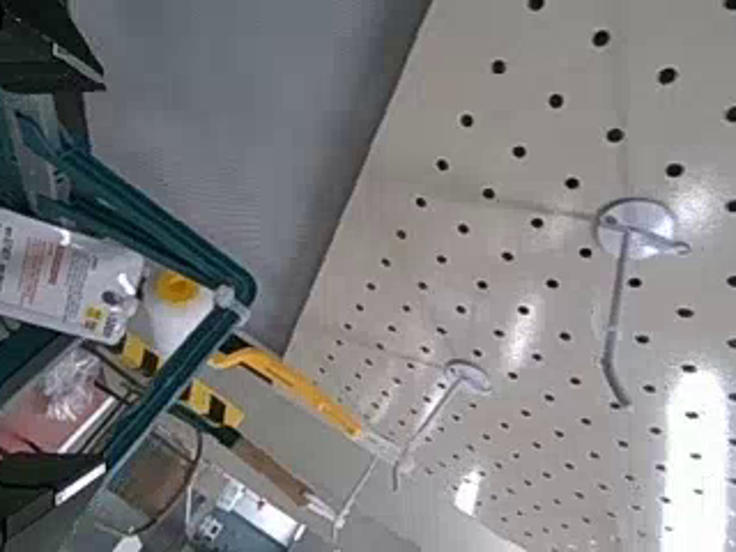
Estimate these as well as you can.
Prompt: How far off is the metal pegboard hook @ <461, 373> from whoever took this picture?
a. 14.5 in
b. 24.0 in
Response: a.

